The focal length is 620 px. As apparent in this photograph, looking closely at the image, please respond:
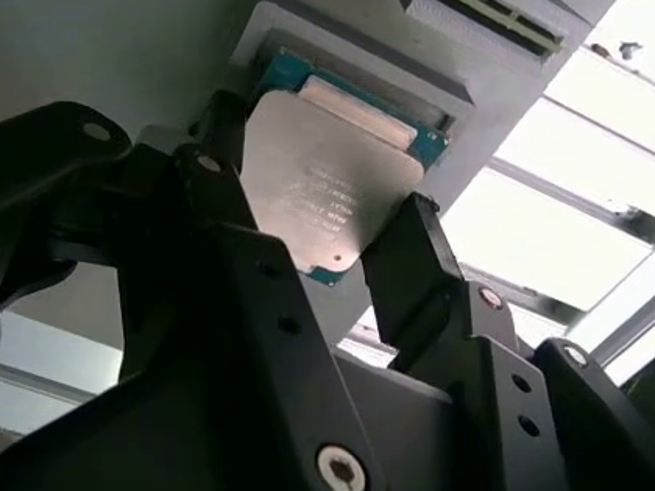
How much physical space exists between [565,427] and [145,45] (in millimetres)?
121

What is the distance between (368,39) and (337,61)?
0.012 m

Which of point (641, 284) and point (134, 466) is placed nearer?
point (134, 466)

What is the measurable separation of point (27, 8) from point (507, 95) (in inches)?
4.73

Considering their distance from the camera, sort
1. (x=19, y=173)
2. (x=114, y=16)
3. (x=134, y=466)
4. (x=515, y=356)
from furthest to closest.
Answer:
(x=114, y=16), (x=515, y=356), (x=19, y=173), (x=134, y=466)

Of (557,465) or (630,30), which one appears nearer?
(557,465)

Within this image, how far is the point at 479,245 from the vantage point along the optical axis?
0.197 meters

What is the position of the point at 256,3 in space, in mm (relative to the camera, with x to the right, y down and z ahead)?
(-17, -57, 140)

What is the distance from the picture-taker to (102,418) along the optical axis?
0.211 ft

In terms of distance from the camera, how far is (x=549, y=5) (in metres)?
0.122

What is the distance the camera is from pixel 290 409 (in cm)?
6.7

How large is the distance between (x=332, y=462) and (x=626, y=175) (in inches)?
6.05

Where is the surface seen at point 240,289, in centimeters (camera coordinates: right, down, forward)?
(-1.1, 0.6, 7.9)

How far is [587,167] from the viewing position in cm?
18.2

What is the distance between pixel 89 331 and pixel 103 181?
123 mm

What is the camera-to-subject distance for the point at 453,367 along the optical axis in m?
0.106

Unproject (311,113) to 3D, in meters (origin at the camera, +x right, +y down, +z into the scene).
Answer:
(-0.004, -0.029, 0.132)

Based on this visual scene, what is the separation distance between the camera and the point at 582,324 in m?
0.221

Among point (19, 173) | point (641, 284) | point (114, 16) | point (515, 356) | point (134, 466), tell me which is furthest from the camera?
point (641, 284)

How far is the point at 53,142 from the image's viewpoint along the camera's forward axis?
9.3 centimetres

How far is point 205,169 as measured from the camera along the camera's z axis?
105 mm

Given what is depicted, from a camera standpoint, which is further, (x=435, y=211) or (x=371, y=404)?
(x=435, y=211)
